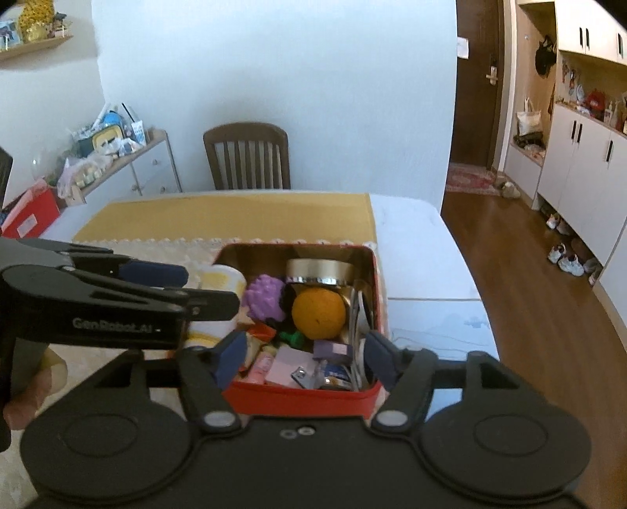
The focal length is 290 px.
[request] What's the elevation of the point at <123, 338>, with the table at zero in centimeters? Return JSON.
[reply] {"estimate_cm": 18.2}
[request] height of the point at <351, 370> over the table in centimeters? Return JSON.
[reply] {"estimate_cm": 3.0}
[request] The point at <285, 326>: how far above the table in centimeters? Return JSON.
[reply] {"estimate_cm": 2.2}
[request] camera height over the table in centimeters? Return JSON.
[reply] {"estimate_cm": 26.3}
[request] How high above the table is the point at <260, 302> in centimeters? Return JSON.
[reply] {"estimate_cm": 4.7}
